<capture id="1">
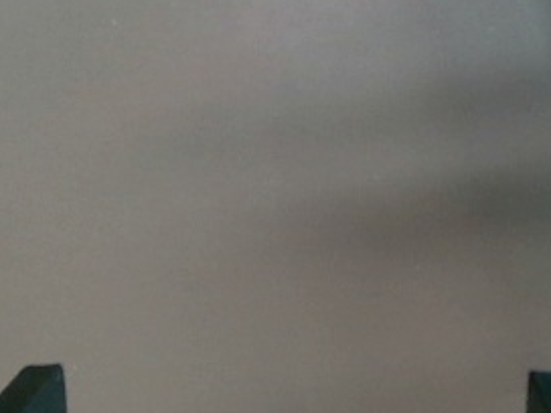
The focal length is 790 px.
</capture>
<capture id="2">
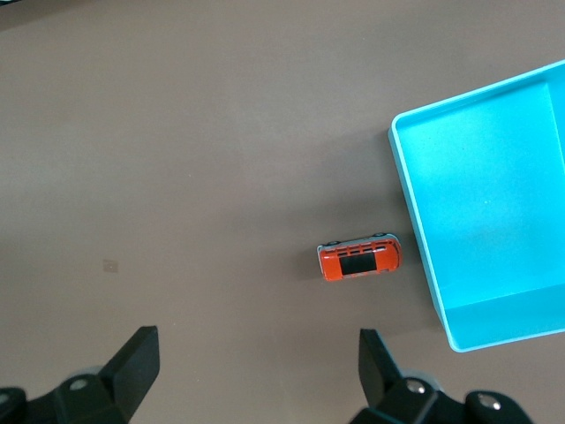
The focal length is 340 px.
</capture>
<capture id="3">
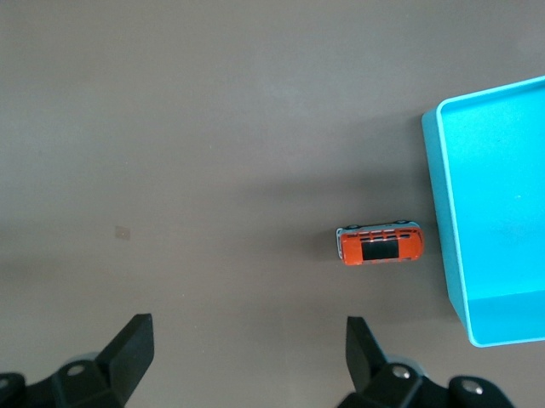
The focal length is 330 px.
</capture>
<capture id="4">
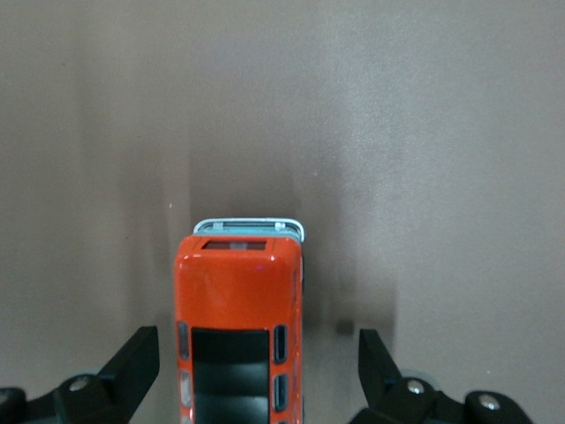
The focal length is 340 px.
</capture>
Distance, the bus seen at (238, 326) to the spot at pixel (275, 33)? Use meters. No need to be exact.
0.13 m.

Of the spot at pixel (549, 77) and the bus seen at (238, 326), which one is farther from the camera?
The spot at pixel (549, 77).

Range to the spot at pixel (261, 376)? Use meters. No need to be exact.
0.12 m.

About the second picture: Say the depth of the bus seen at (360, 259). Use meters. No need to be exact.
0.49 m.

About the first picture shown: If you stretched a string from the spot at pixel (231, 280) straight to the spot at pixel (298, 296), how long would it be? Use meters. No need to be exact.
0.05 m.

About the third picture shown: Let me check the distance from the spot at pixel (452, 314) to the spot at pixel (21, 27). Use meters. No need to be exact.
0.84 m.

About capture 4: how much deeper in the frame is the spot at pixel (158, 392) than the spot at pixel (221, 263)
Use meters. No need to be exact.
0.06 m.

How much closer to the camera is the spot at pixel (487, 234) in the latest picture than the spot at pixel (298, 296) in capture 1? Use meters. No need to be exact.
0.43 m.

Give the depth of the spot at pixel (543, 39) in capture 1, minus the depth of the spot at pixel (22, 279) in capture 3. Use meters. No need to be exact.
-0.13 m.

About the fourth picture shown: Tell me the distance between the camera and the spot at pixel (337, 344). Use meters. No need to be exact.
0.17 m.

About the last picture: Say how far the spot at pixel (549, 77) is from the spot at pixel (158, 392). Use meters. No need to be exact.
0.24 m.

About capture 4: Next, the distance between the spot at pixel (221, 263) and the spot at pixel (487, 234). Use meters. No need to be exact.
0.13 m.

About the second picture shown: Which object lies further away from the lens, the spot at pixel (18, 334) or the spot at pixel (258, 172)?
The spot at pixel (18, 334).

